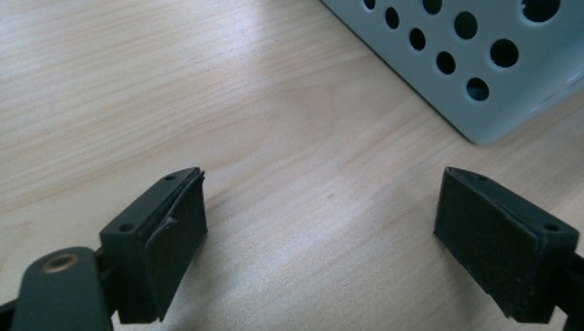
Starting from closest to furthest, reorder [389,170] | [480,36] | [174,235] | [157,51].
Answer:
[174,235] < [480,36] < [389,170] < [157,51]

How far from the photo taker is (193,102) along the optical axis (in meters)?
0.13

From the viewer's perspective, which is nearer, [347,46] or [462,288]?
[462,288]

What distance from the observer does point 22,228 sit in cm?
10.0

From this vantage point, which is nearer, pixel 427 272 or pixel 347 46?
pixel 427 272

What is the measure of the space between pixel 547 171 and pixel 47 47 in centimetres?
22.7

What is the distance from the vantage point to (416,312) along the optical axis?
0.09 meters

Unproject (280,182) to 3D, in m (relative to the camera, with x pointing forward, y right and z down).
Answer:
(0.110, -0.004, 0.007)

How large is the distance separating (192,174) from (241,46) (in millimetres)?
89

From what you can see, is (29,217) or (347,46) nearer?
(29,217)

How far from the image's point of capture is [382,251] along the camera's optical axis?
9.9 cm

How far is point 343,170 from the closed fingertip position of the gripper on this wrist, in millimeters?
10

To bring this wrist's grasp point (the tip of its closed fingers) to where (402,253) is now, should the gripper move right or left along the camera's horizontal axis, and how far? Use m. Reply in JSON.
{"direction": "right", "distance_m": 0.026}

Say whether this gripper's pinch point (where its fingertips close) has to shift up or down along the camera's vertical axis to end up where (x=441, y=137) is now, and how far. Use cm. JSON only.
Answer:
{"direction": "up", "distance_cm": 1.8}

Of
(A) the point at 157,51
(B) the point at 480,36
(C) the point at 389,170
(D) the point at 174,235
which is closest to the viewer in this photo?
(D) the point at 174,235

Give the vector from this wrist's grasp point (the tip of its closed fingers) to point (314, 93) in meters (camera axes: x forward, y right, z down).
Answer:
(0.019, 0.000, -0.038)

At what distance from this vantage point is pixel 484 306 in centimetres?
9.1

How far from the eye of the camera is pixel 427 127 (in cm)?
12.4

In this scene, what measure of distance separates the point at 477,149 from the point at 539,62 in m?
0.04

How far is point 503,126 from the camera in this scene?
10.3 cm

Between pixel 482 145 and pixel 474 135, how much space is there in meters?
0.01

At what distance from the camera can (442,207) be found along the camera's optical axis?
3.42 inches

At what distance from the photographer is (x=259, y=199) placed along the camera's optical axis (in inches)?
4.21

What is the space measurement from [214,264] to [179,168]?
39 mm

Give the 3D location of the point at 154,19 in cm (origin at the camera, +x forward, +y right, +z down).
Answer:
(15.5, -7.1, -7.6)

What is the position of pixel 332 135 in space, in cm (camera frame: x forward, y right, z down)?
(12.1, 1.7, -1.2)

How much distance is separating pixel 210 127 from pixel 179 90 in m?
0.03
